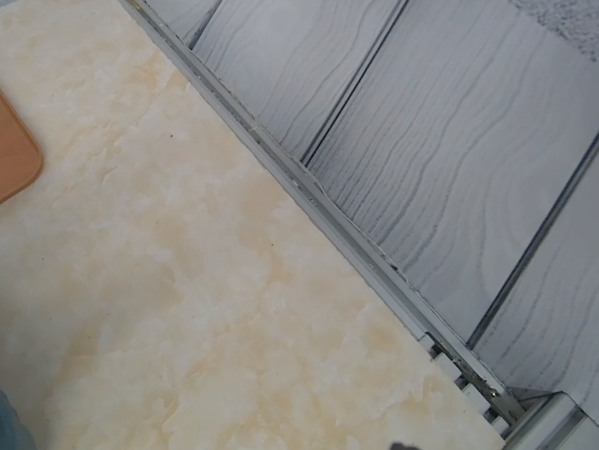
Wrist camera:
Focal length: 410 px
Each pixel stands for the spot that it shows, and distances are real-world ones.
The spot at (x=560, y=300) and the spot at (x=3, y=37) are 0.63m apart.
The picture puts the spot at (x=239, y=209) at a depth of 0.41m.
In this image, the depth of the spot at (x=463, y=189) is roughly 0.38m.
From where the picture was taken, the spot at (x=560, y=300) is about 0.37m away.
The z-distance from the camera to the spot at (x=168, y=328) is 0.35m.
